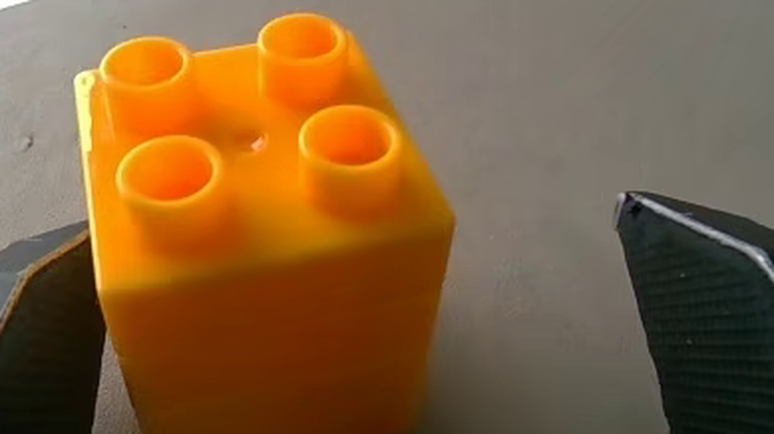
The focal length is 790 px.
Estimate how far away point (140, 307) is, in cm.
7.0
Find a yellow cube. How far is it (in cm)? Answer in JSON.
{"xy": [259, 257], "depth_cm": 7.1}
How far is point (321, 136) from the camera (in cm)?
7.7
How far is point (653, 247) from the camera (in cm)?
9.1
